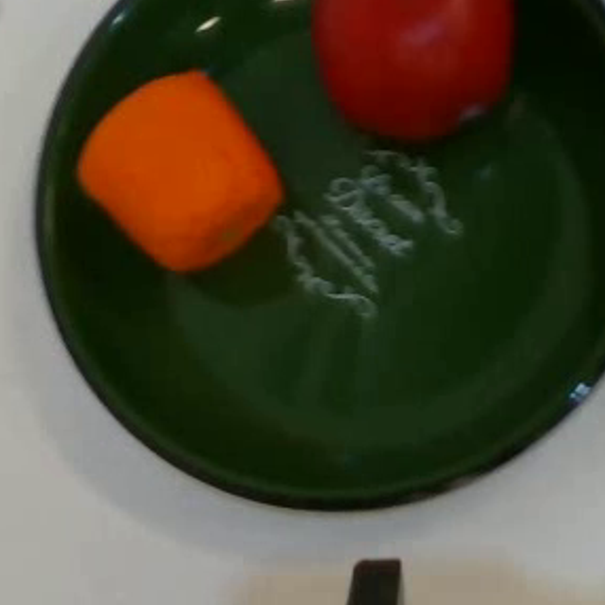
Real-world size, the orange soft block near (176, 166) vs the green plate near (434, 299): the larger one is the green plate.
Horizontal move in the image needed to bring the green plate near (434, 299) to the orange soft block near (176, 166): left.
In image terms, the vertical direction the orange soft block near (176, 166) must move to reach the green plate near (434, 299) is down.
